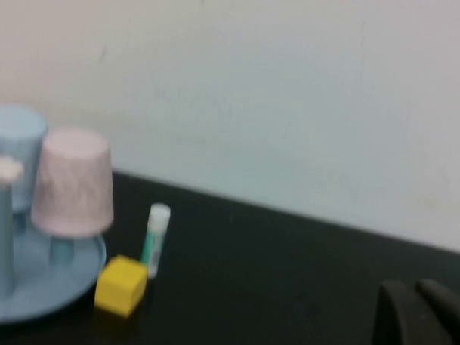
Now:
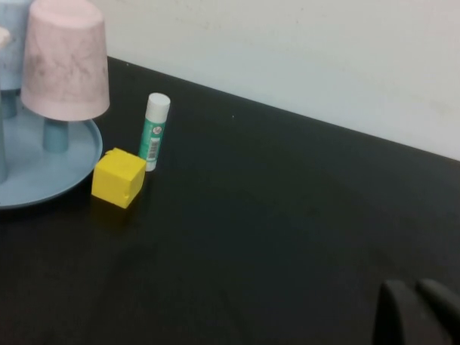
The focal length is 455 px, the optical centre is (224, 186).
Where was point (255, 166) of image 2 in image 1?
[252, 267]
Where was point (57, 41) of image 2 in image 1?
[66, 169]
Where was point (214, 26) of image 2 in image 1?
[209, 140]
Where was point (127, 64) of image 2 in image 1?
[131, 176]
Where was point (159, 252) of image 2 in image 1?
out of view
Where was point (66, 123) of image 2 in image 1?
[72, 239]
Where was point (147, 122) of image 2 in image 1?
[149, 232]
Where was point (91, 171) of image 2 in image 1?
[95, 282]
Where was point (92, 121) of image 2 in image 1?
[97, 234]
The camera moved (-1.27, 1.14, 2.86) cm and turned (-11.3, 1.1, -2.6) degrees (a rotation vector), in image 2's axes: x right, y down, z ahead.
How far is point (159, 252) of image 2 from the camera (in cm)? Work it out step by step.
Match in image 1: out of view, so can't triangulate
Depth by eye: about 34.7 cm
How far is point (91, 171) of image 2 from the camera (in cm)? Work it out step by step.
Match in image 1: (95, 282)
Lens distortion: small
With the camera's turn undone = (95, 282) rotated by (11.3, -1.1, 2.6) degrees = (86, 185)
Shift in y = 185 - 171 = 14 px
Pixels from centre = 185 - 186 = -1 px
Depth = (focal length * move down - pixels from centre * move ahead) / shift = (455 * 1.14 - (-1) * 2.86) / 14 = (518.7 - (-2.86)) / 14 = 521.56 / 14 = 37.3 cm
